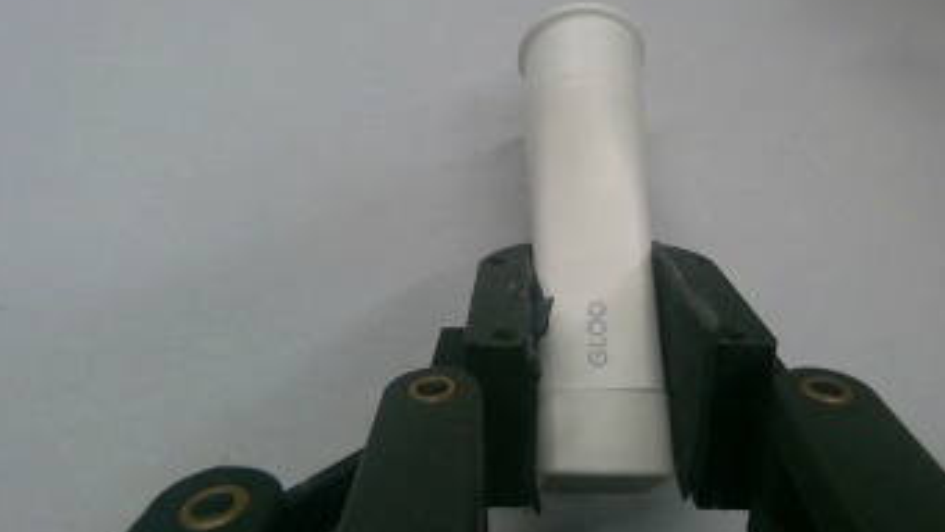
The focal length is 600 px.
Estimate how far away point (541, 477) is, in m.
0.081
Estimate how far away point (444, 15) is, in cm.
16.3
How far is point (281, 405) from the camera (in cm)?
10.7
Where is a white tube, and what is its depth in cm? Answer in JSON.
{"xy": [605, 450], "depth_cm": 7.8}
